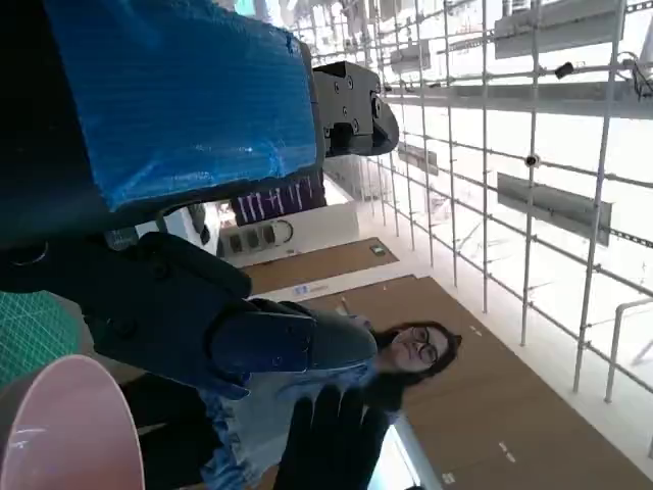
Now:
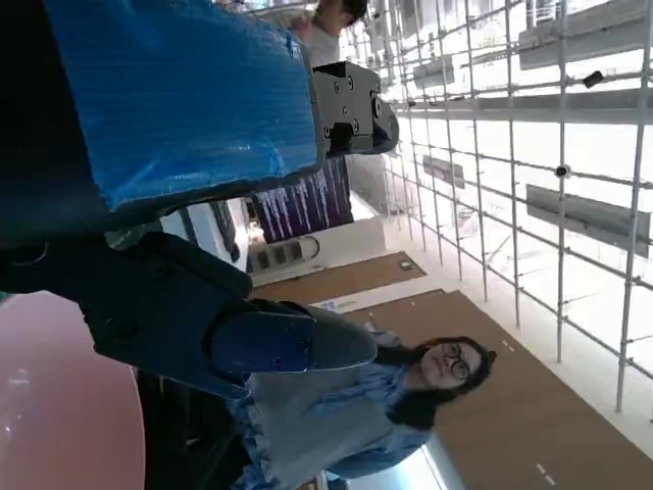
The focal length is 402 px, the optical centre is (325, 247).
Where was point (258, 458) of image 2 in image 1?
[229, 441]
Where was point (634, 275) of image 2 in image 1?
[595, 262]
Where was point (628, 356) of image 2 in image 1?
[586, 340]
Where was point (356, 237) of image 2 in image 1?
[330, 222]
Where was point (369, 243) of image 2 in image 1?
[343, 228]
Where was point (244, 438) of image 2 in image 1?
[214, 421]
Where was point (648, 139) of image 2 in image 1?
[613, 131]
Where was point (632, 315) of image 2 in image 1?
[591, 301]
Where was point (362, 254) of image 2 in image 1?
[335, 239]
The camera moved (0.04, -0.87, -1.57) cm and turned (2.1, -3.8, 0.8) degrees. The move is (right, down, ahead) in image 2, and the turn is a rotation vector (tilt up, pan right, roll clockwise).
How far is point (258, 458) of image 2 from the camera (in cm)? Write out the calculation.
Same point in image 1: (229, 441)
Lens distortion: small
Corrected for the turn = (229, 441) rotated by (-2.1, 3.8, -0.8) degrees = (258, 458)
Shift in x = 258 - 258 = 0 px, too small to triangulate
Depth ~ 117.0 cm
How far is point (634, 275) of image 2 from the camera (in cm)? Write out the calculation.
Same point in image 1: (595, 262)
Lens distortion: small
Corrected for the turn = (595, 262) rotated by (-2.1, 3.8, -0.8) degrees = (636, 274)
Shift in x = 636 - 634 = 2 px, too small to triangulate
Depth ~ 256.5 cm
